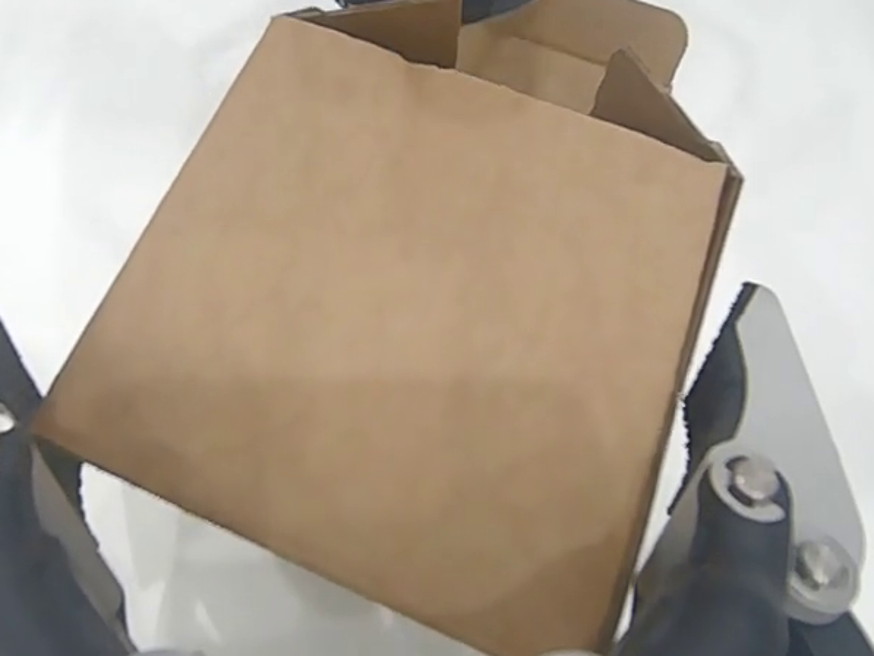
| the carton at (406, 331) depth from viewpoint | 9.7 centimetres |
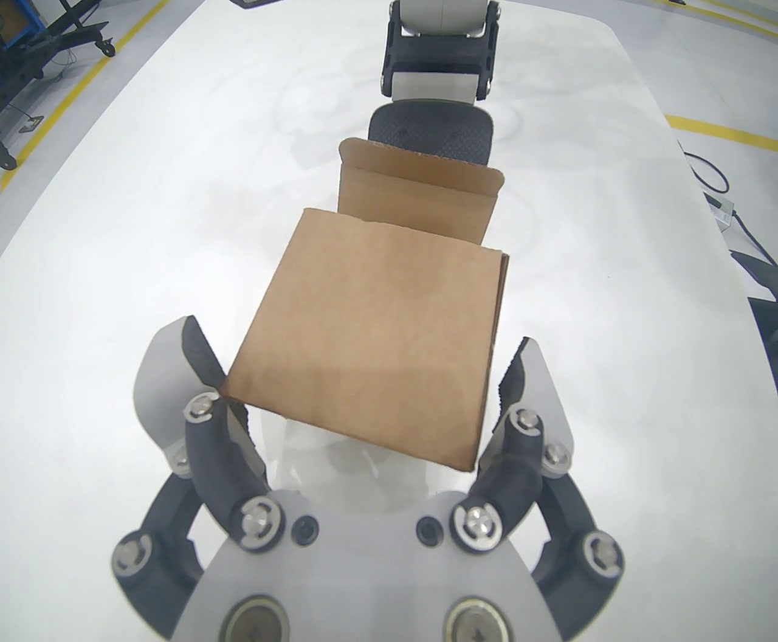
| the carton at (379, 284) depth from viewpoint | 10.8 centimetres |
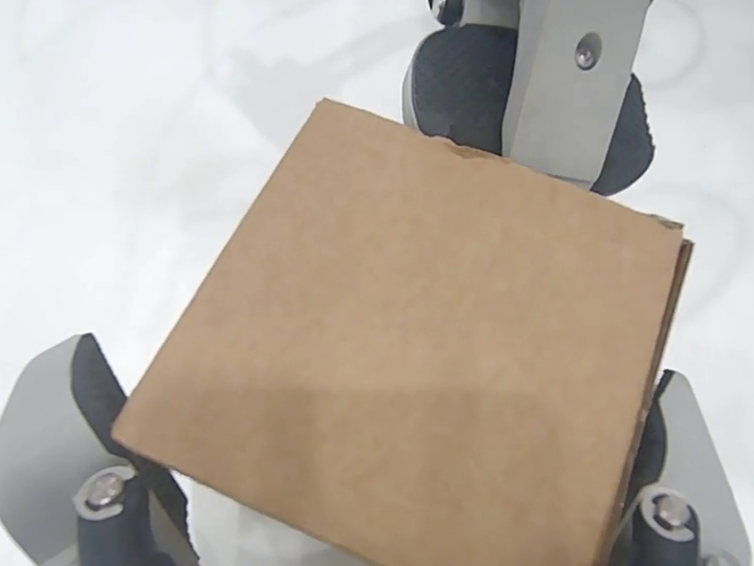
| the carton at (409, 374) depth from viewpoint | 8.5 centimetres |
